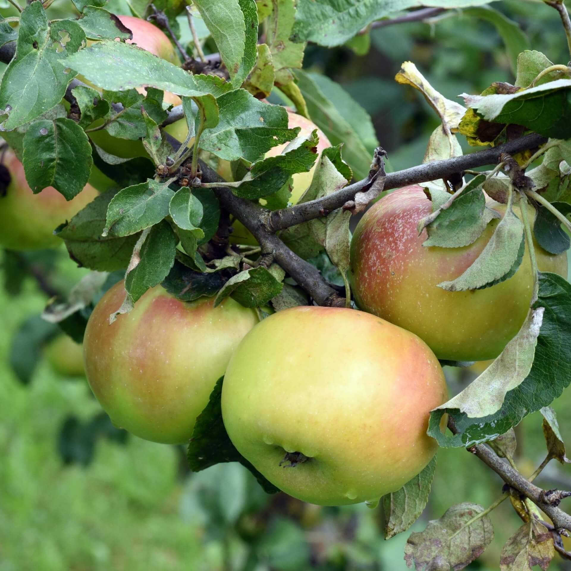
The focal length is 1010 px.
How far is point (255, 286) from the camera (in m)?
0.421
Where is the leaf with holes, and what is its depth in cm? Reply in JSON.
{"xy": [140, 71], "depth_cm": 35.5}
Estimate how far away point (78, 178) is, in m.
0.420
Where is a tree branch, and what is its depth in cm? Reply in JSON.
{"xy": [399, 181], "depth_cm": 39.1}
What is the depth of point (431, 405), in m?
0.397
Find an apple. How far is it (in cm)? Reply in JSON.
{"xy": [333, 404], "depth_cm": 38.1}
